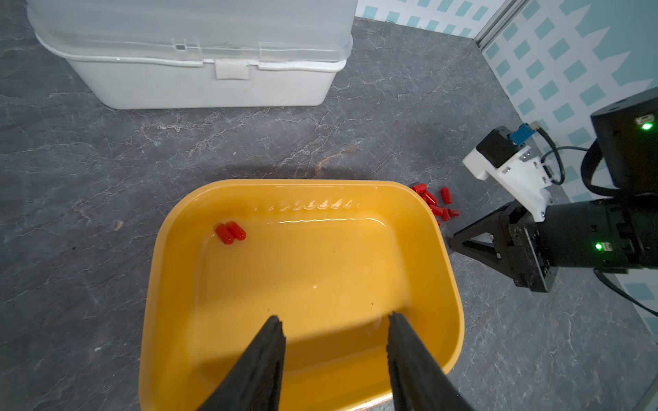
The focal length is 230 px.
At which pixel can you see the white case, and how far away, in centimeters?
(199, 82), 23.2 centimeters

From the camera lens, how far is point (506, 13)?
0.57m

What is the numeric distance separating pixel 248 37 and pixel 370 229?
0.736ft

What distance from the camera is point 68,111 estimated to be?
22.3 cm

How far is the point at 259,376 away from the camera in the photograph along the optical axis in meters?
0.07

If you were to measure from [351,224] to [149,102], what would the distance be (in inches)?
9.79

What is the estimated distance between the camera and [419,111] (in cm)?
40.7

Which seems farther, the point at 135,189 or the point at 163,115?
the point at 163,115

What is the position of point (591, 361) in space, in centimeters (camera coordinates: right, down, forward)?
(37.0, 21.6, 32.7)

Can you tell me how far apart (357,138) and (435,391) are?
304 mm

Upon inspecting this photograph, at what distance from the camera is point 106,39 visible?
179 millimetres

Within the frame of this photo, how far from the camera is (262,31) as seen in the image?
210 mm

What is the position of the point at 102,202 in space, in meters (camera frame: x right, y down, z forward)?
(-0.206, 0.003, 0.206)

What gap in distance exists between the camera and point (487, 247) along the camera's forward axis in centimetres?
28.5

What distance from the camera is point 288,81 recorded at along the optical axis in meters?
0.27

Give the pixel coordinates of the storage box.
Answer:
(295, 184)

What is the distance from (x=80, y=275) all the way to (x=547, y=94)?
84.2cm

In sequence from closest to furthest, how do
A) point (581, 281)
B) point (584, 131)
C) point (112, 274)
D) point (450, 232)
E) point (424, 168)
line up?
point (112, 274) < point (450, 232) < point (424, 168) < point (581, 281) < point (584, 131)

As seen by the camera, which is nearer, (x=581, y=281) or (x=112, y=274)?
(x=112, y=274)
